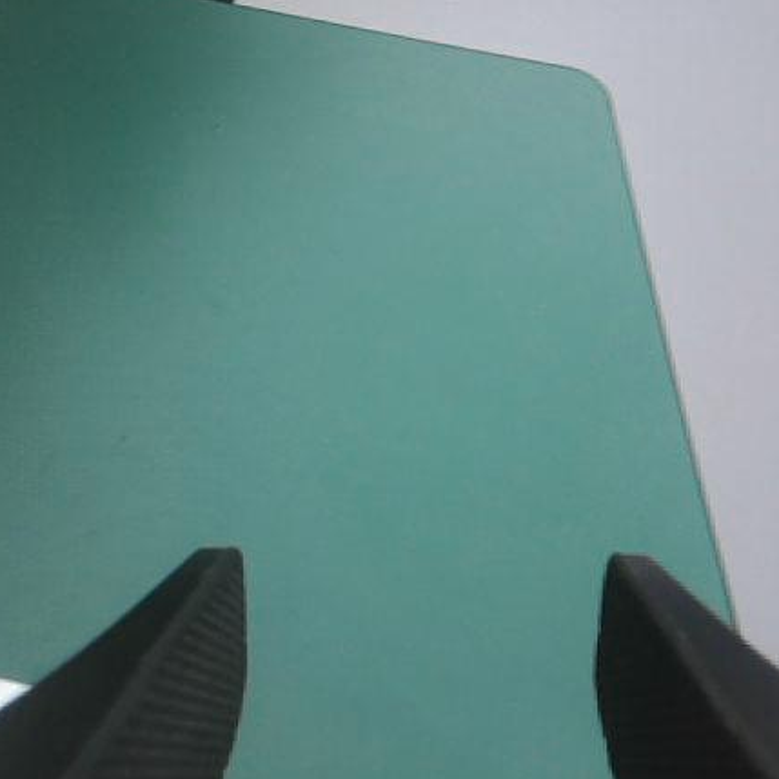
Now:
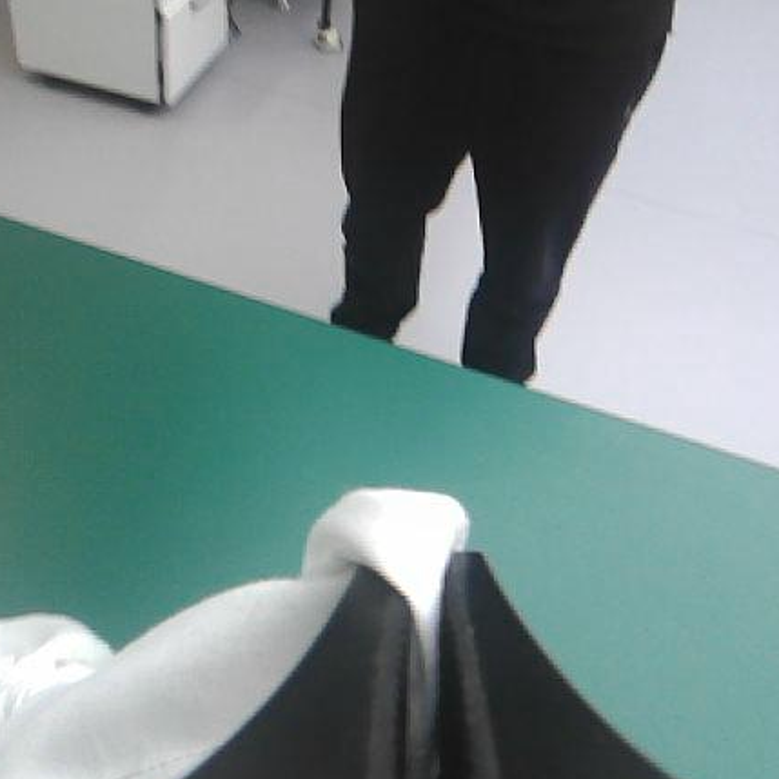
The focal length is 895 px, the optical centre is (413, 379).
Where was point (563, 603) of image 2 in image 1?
[250, 192]
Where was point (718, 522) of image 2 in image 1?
[398, 101]
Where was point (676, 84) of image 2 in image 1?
out of view
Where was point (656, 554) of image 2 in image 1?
[340, 137]
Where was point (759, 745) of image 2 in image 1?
[454, 278]
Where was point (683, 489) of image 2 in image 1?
[361, 76]
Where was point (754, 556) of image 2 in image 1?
[436, 126]
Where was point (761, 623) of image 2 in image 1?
[448, 181]
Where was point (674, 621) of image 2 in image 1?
[364, 192]
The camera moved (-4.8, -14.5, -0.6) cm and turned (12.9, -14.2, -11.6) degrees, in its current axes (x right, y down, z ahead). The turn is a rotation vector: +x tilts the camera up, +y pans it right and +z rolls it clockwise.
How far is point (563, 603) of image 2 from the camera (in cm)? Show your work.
In image 1: (250, 192)
Lens distortion: small
Without the rotation = (250, 192) rotated by (-12.9, 14.2, 11.6) degrees = (494, 391)
Parallax in y = 391 - 603 = -212 px
Pixels from centre = 391 - 379 = 12 px
Depth = (focal length * move down - pixels from centre * move ahead) / parallax = (895 * (-14.5) - 12 * (-0.6)) / (-212) = (-12977.5 - (-7.2)) / (-212) = -12970.3 / (-212) = 61.2 cm
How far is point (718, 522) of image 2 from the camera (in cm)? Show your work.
In image 1: (398, 101)
Lens distortion: small
Without the rotation = (398, 101) rotated by (-12.9, 14.2, 11.6) degrees = (655, 330)
Parallax in y = 330 - 522 = -192 px
Pixels from centre = 330 - 379 = -49 px
Depth = (focal length * move down - pixels from centre * move ahead) / parallax = (895 * (-14.5) - (-49) * (-0.6)) / (-192) = (-12977.5 - 29.4) / (-192) = -13006.9 / (-192) = 67.7 cm
